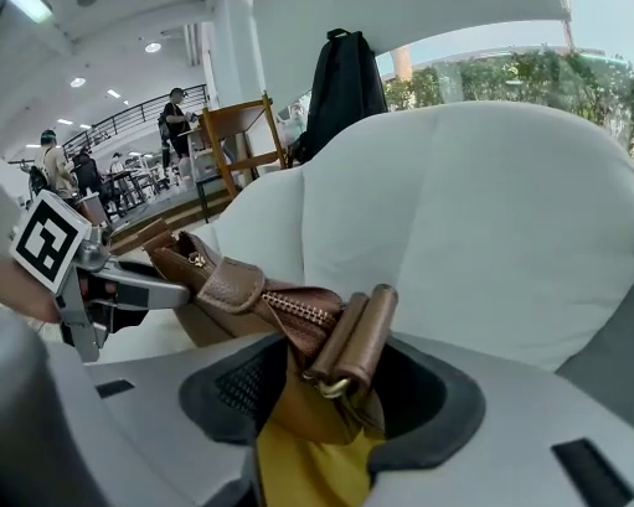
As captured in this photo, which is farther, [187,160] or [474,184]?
[187,160]

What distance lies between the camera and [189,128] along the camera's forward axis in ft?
7.063

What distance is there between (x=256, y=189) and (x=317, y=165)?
154 mm

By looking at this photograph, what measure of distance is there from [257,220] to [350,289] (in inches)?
9.18

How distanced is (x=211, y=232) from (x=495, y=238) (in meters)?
0.503

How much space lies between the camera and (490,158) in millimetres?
115

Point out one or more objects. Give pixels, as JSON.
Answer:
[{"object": "zipper", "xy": [295, 309]}]

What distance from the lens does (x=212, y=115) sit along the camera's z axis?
0.541 meters

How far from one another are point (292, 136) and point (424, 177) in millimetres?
968

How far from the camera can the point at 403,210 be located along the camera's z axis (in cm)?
19.2

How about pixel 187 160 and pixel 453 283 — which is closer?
pixel 453 283

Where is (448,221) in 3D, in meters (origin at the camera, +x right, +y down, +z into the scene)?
(0.125, -0.030, 0.153)

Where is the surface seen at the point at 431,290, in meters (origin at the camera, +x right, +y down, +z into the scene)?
(0.115, 0.039, 0.169)

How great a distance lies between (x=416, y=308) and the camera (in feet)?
0.599

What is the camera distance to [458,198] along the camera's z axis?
14.4 cm

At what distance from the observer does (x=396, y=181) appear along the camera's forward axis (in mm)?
199

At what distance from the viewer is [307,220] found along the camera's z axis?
0.325 meters
